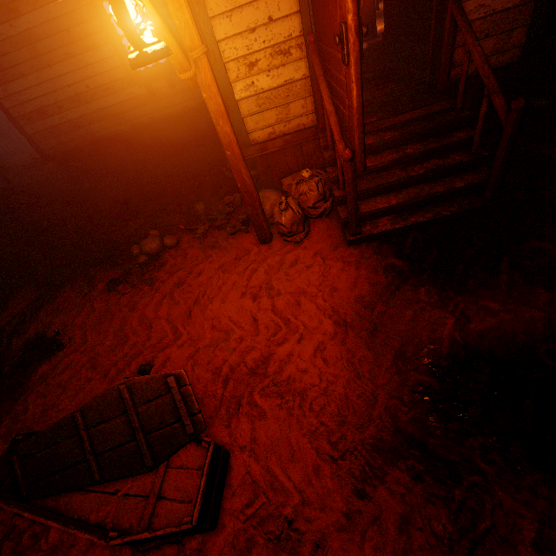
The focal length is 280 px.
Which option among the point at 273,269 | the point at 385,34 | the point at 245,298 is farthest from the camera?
the point at 385,34

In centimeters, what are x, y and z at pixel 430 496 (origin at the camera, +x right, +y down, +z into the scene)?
(98, 141, 179)

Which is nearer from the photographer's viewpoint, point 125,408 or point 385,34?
point 125,408

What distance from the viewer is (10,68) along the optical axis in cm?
645

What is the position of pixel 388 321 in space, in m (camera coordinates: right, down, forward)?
(1.08, 0.42, 2.72)

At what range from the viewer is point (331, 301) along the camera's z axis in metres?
3.05

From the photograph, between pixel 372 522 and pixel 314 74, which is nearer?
pixel 372 522

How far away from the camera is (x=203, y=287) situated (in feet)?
12.4

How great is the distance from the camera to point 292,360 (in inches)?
106

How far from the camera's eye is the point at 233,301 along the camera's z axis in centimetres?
345

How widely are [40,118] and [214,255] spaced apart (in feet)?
23.2

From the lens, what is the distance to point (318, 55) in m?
3.31

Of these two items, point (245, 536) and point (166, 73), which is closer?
point (245, 536)

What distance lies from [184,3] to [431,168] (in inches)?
120

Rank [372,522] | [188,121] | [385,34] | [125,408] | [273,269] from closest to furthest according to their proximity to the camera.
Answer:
1. [372,522]
2. [125,408]
3. [273,269]
4. [385,34]
5. [188,121]

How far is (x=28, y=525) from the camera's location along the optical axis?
2.30 m

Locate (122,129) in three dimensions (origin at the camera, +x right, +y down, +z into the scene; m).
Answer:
(-4.17, -4.01, 7.48)

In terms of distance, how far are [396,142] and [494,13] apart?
179cm

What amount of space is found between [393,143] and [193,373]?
12.3 ft

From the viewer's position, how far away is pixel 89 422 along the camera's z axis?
2.29 metres

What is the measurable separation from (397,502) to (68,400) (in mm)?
3339

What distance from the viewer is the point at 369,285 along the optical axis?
10.1 feet

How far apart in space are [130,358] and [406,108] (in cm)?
465
